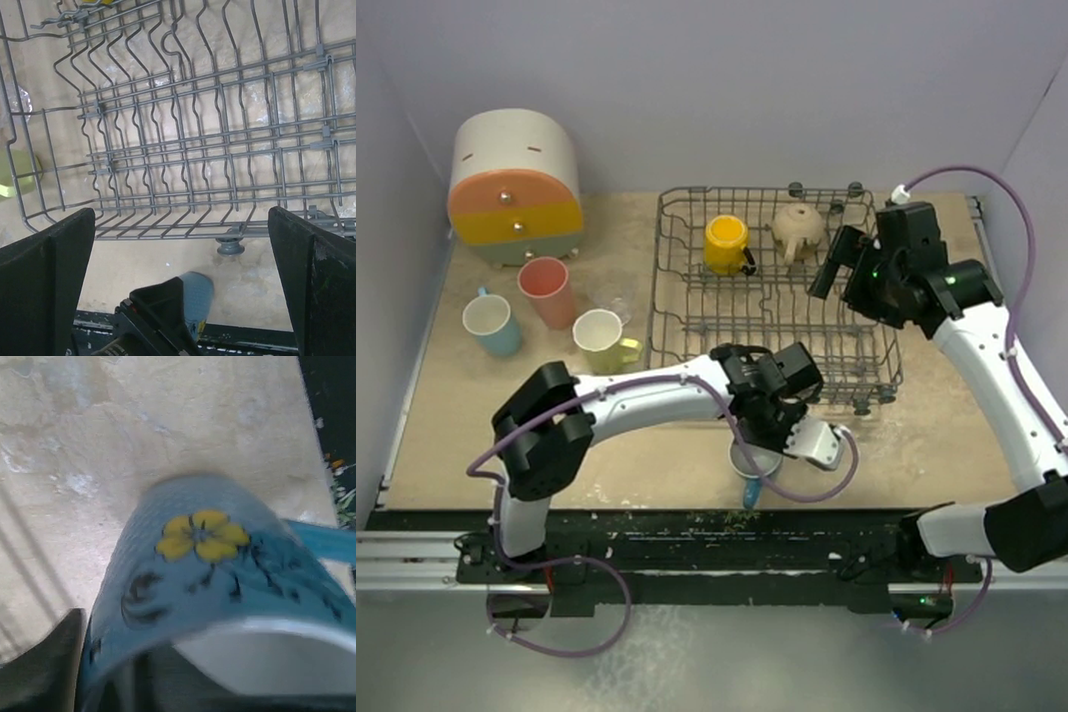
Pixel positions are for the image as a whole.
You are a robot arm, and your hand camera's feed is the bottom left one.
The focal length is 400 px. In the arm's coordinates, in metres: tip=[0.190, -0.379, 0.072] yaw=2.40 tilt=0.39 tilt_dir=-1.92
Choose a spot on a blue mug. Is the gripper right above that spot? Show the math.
Blue mug: at (226, 577)
Going straight down, the gripper lands at: (130, 547)
Error right in the image ≈ 0.037 m
Error up in the image ≈ 0.042 m (measured parallel to the ground, though from here the point appears below the landing spot)
Image right, in the arm's axes = (cos(yaw), sin(yaw)) = (cos(2.40), sin(2.40)) = (-0.737, 0.675)
Image up, in the arm's axes = (-sin(yaw), cos(yaw)) = (-0.675, -0.737)
Move = error right × image right + error up × image up = 0.037 × (-0.737, 0.675) + 0.042 × (-0.675, -0.737) = (-0.056, -0.006) m
Target = tip + move = (0.190, -0.379) + (-0.056, -0.006) = (0.134, -0.385) m
Length of the move = √((-0.056)² + (-0.006)²) = 0.056 m
Lined up (within 0.02 m)? 0.056 ≥ 0.02, so no
